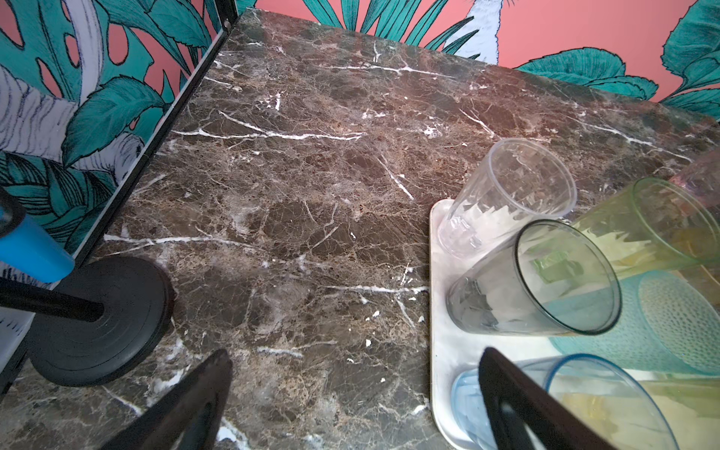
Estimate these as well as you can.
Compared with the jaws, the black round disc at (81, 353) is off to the left.
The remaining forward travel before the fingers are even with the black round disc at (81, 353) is 9 cm.
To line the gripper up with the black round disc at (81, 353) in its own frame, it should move 25 cm to the left and 12 cm down.
